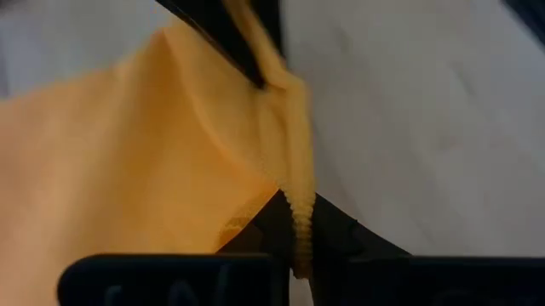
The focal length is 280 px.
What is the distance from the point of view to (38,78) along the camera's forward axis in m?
0.183

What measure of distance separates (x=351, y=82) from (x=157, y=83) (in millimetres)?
118

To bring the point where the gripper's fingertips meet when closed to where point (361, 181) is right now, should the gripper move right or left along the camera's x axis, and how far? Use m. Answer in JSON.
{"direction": "right", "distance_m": 0.038}

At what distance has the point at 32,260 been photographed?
0.142 meters

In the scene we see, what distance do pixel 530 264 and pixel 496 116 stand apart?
0.159 m

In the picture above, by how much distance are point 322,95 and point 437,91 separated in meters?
0.069

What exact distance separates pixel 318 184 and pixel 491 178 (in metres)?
0.094

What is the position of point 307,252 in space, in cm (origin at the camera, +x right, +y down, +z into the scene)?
(1.0, 2.8, 7.9)

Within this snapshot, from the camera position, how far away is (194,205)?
14.6 centimetres

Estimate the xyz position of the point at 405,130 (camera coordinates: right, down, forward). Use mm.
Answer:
(75, -14, 158)

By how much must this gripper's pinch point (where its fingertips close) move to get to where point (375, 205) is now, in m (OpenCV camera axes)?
(0.044, 0.008, 0.038)

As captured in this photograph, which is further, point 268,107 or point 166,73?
point 166,73

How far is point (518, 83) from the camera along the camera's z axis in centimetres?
16.2

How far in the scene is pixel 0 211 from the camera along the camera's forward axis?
0.153 m

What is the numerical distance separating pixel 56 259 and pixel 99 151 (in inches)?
2.33

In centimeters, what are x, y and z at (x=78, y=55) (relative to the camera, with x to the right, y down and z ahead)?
(-13.4, -6.8, 18.6)

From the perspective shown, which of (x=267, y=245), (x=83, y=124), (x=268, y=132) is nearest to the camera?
(x=267, y=245)

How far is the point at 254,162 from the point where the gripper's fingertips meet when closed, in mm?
39

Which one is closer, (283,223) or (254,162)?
(283,223)

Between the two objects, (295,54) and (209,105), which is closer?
(209,105)

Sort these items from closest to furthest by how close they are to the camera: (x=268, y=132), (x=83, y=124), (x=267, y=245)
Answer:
(x=267, y=245)
(x=268, y=132)
(x=83, y=124)

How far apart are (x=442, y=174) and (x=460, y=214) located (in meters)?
0.022

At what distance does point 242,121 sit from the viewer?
0.488 ft

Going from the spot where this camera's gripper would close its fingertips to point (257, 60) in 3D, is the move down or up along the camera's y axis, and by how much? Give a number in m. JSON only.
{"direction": "up", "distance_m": 0.064}

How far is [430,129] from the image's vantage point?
6.19 inches

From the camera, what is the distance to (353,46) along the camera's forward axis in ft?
0.578

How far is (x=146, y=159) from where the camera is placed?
0.156 meters
